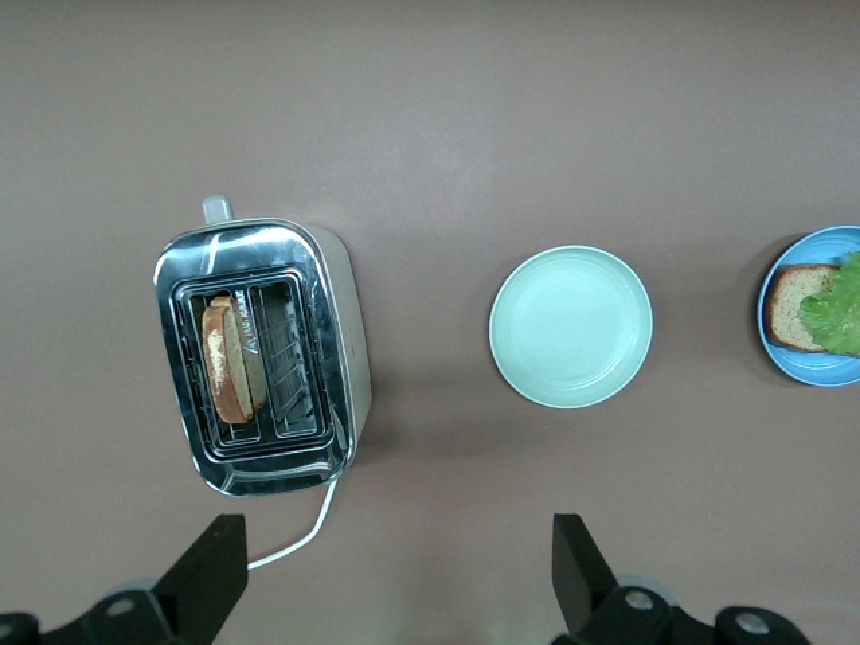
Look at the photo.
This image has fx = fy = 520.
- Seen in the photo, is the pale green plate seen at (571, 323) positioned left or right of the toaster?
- Right
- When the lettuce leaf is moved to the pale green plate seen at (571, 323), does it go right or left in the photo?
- Left
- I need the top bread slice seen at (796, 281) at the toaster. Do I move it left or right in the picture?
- Left
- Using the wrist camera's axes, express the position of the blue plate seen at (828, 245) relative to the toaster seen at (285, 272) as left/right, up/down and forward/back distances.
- 24.0 in right, 2.1 in up, 7.4 in forward
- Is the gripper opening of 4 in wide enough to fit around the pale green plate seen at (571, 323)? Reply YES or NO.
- NO
